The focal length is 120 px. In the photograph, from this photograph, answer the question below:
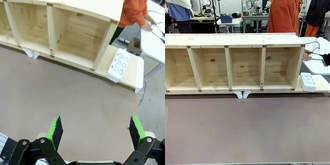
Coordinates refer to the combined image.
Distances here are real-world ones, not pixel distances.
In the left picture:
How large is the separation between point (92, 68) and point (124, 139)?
1.147ft

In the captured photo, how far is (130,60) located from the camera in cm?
62.3

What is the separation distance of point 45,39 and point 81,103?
13.95 inches

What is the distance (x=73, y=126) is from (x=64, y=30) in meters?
0.428

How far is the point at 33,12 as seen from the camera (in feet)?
1.690

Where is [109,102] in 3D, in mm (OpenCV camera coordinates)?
(124, 92, 563)

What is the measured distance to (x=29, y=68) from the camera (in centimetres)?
57.4

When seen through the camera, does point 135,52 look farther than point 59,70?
Yes

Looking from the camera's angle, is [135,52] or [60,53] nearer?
[60,53]

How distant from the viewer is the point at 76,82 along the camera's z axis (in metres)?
0.581

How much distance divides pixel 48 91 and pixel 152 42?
833 mm

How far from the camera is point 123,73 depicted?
53.0 centimetres

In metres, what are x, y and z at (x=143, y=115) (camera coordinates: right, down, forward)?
(0.832, 0.459, 1.536)

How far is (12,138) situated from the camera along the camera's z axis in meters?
0.430

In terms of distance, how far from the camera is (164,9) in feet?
4.108

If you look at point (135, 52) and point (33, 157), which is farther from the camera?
point (135, 52)

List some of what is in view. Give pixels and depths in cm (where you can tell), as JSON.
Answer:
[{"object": "power strip", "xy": [119, 64], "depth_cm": 55.0}, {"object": "cable", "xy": [164, 34]}]

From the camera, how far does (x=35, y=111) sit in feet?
1.632
